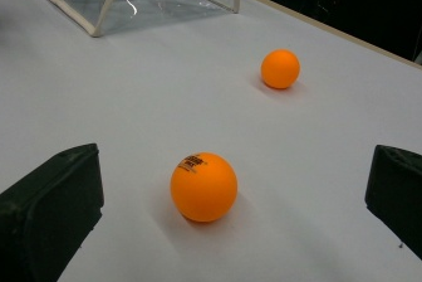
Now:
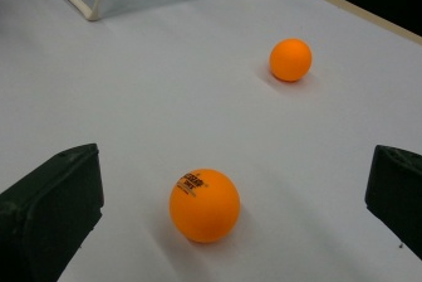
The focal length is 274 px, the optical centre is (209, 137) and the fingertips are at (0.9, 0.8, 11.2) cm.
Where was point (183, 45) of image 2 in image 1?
[180, 58]
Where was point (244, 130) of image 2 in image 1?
[239, 129]
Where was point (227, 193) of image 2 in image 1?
[226, 172]
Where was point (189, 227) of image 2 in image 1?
[189, 204]
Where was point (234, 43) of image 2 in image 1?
[227, 57]
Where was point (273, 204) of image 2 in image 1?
[268, 193]
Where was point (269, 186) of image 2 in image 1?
[264, 178]
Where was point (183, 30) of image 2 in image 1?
[180, 46]
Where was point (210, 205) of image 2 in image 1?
[210, 181]
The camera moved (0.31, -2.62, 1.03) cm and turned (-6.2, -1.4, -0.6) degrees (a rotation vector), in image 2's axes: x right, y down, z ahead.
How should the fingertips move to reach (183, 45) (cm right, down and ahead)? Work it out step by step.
Same point in image 1: (180, 58)
Lens distortion: small
Corrected for the turn = (180, 58) rotated by (6.2, 1.4, 0.6) degrees = (187, 25)
Shift in y = 25 - 45 = -20 px
Pixels from centre = 25 - 137 = -112 px
Depth = (focal length × move down - pixels from centre × move ahead) / shift = (274 × (-2.62) - (-112) × 1.03) / (-20) = (-717.88 - (-115.36)) / (-20) = -602.52 / (-20) = 30.1 cm
Right of the camera = (x - centre x) × depth / focal length = (183 - 209) × 30.1 / 274 = -2.9 cm
Down from the camera = (y - centre y) × depth / focal length = (45 - 137) × 30.1 / 274 = -10.1 cm
From the fingertips = (right, down, depth) - fingertips = (-2.9, -10.1, 30.1) - (0.9, 0.8, 11.2) = (-3.8, -10.9, 18.9) cm
If I closed now, would that point be between the fingertips? no
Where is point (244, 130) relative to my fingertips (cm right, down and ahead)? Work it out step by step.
Same point in image 1: (239, 129)
Lens distortion: small
Corrected for the turn = (239, 129) rotated by (6.2, 1.4, 0.6) degrees = (246, 99)
Shift in y = 99 - 130 = -31 px
Pixels from centre = 99 - 137 = -38 px
Depth = (focal length × move down - pixels from centre × move ahead) / shift = (274 × (-2.62) - (-38) × 1.03) / (-31) = (-717.88 - (-39.14)) / (-31) = -678.74 / (-31) = 21.9 cm
Right of the camera = (x - centre x) × depth / focal length = (244 - 209) × 21.9 / 274 = 2.8 cm
Down from the camera = (y - centre y) × depth / focal length = (130 - 137) × 21.9 / 274 = -0.6 cm
From the fingertips = (right, down, depth) - fingertips = (2.8, -0.6, 21.9) - (0.9, 0.8, 11.2) = (1.9, -1.4, 10.7) cm
If I closed now, would that point be between the fingertips? no
